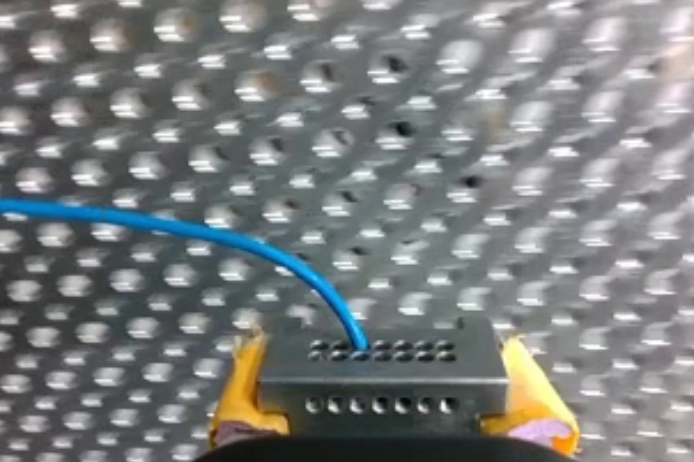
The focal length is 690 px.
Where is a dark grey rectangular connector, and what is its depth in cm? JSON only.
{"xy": [412, 387], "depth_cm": 12.1}
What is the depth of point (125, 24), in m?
0.202
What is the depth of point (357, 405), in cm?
12.5
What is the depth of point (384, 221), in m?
0.224
